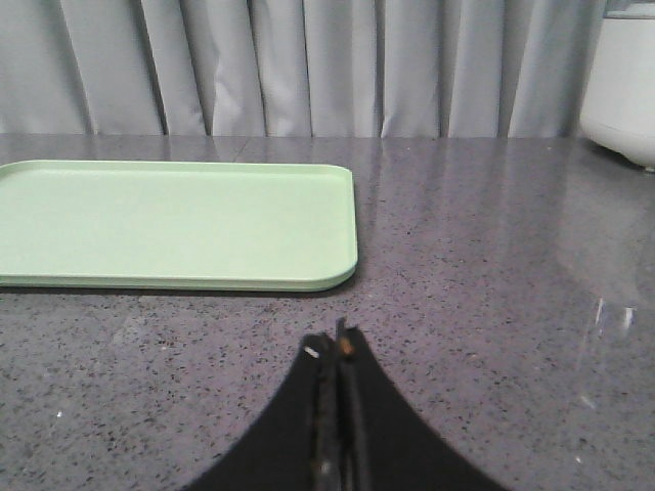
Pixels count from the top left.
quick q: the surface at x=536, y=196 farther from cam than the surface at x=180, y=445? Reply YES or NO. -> YES
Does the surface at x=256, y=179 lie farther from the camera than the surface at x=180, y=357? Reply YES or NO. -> YES
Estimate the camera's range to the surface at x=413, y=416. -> 7.9 cm
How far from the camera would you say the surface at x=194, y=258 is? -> 36.8 cm
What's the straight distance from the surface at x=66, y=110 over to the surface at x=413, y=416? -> 79.3 cm
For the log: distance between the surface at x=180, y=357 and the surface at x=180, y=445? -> 6.0 cm
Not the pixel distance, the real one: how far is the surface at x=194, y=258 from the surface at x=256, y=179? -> 19.1 cm
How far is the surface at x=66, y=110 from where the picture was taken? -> 73.8 cm
